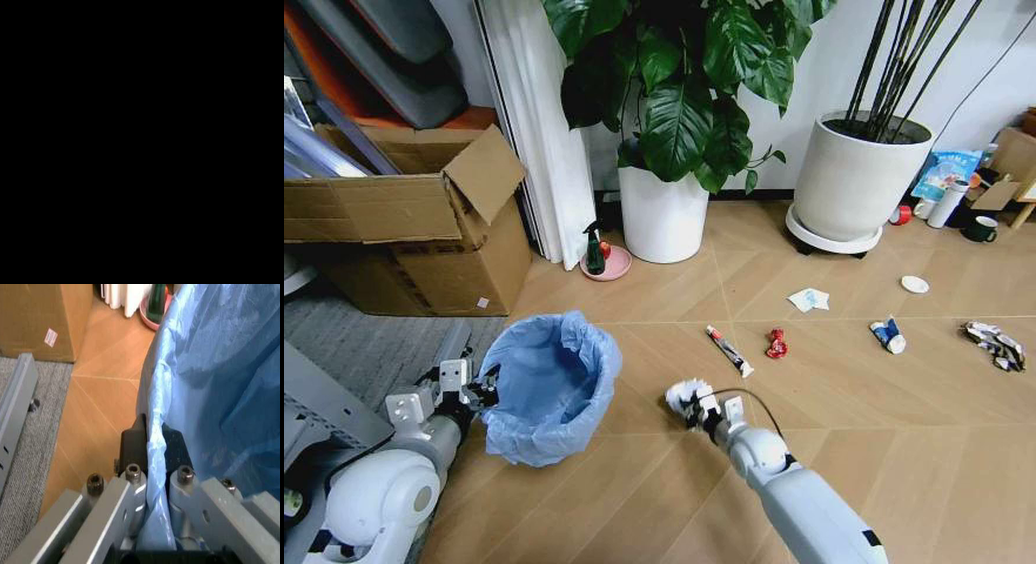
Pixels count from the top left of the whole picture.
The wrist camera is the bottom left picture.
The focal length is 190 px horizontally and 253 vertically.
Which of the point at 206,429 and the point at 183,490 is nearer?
the point at 183,490

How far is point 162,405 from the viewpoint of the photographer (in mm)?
104

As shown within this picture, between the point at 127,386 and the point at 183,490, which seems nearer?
the point at 183,490

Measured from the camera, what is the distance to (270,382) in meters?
0.185

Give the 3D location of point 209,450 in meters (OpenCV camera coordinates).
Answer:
(0.090, 0.026, 0.249)

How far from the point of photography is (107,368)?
0.671 meters

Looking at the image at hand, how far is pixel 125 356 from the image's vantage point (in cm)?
70.8

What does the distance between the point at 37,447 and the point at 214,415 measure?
0.471 meters

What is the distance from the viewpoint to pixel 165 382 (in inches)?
4.40

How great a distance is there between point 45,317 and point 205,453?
0.544m

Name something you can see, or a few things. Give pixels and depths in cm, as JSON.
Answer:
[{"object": "folded light-blue bag", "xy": [227, 389], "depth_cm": 20.6}, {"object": "small white label", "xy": [50, 336], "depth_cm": 59.2}]

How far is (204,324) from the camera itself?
163mm

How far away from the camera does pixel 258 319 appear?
6.41 inches

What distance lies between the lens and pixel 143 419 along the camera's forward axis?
0.128 meters

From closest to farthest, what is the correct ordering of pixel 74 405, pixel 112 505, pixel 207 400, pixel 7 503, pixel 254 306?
pixel 112 505
pixel 254 306
pixel 207 400
pixel 7 503
pixel 74 405

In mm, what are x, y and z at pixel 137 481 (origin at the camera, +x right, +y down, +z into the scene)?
(-1, 21, 91)

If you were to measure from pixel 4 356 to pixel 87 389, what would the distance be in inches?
12.21

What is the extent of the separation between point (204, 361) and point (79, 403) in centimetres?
47.7
